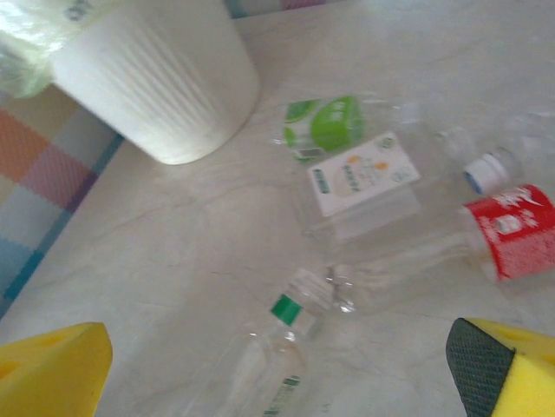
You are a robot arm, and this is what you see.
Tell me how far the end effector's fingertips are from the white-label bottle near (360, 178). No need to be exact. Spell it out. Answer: twenty-four centimetres
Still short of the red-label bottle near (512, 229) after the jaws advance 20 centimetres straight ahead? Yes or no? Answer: no
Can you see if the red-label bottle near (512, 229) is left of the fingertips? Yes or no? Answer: no
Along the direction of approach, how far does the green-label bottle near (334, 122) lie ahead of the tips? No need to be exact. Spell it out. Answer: twenty-eight centimetres
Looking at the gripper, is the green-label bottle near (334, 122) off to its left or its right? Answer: right
